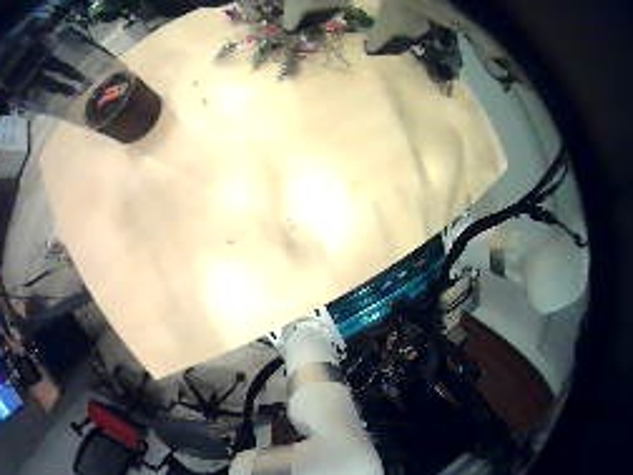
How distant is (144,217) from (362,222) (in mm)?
391

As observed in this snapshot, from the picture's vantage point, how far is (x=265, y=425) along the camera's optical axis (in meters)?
1.034

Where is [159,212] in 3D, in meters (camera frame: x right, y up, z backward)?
(-0.264, 0.057, -0.253)

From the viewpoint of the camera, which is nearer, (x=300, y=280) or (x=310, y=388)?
(x=310, y=388)

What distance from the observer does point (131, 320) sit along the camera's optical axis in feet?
0.789

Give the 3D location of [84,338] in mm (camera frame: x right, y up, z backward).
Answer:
(-1970, -815, -619)

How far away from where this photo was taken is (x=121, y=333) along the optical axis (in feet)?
0.760

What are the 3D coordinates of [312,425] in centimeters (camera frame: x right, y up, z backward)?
(1.5, -21.7, -15.8)

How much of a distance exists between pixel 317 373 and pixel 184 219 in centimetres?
33.2

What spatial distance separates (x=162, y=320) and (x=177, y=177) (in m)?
0.285

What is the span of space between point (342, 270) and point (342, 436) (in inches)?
9.83

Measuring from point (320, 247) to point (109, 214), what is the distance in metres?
0.416

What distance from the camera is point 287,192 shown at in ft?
1.005

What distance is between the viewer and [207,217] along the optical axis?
0.906 feet

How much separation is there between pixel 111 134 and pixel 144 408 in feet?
7.505

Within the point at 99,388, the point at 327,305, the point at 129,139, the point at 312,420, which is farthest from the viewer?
the point at 99,388

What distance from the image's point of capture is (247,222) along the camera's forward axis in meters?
0.293

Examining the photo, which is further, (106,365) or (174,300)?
(106,365)

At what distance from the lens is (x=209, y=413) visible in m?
0.830

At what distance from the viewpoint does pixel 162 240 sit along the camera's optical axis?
0.842 feet

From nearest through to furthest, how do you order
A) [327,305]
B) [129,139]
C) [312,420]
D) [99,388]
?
[312,420] → [129,139] → [327,305] → [99,388]

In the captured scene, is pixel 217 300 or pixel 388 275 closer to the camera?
pixel 217 300

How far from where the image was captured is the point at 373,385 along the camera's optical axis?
55.4 centimetres
